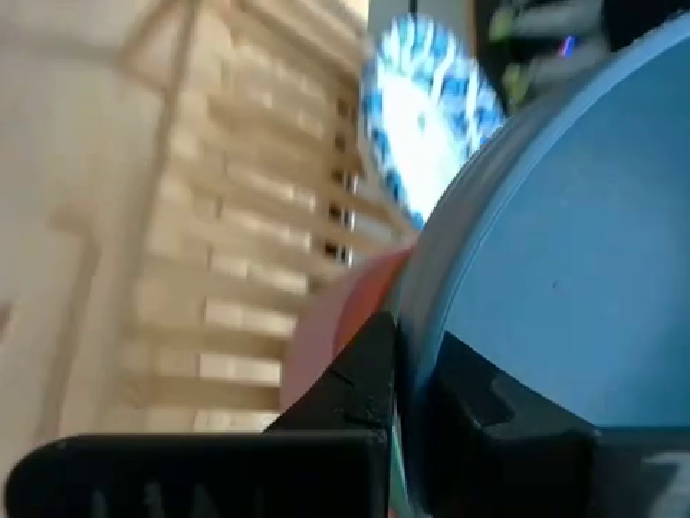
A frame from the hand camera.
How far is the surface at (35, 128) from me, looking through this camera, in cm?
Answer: 35.1 centimeters
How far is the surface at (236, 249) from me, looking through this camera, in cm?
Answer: 25.7 centimeters
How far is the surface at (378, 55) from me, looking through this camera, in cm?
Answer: 29.7 centimeters
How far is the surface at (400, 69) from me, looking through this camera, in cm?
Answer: 35.2 centimeters
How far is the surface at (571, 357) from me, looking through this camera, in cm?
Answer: 13.0 centimeters
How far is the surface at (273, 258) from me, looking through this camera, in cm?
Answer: 27.3 centimeters
